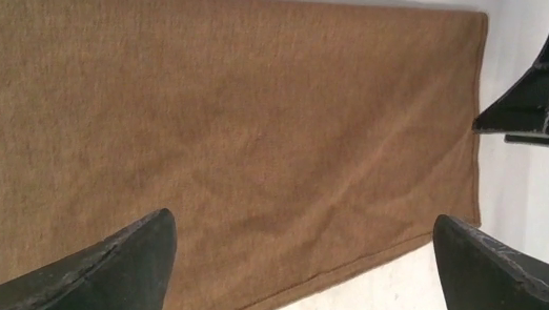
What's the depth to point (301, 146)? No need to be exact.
Roughly 36 cm
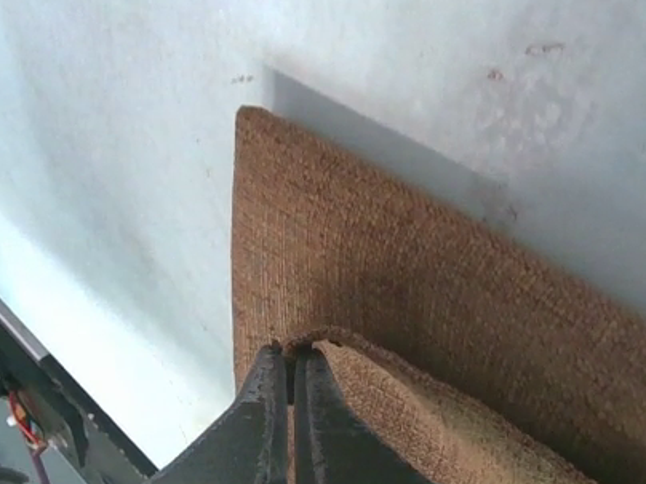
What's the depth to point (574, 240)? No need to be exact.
Roughly 11 cm
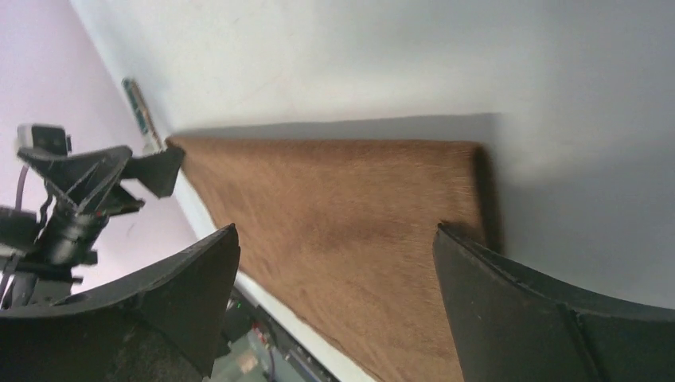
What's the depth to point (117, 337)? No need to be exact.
Roughly 7 cm
